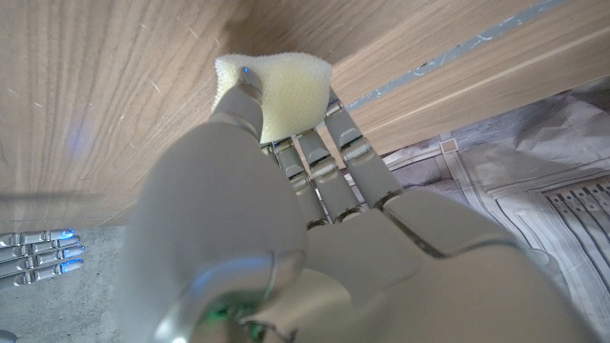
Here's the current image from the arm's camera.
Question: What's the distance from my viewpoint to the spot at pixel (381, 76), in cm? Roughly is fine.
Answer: Depth: 22 centimetres.

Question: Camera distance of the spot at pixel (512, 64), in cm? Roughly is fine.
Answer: I'd say 24 centimetres.

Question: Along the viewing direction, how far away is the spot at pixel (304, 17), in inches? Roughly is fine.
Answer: 6 inches or so.

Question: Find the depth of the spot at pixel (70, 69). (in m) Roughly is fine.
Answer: 0.15 metres, roughly.

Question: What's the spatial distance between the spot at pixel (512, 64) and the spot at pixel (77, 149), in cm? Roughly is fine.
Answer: Roughly 51 centimetres in a straight line.

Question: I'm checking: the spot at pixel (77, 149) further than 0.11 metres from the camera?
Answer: yes

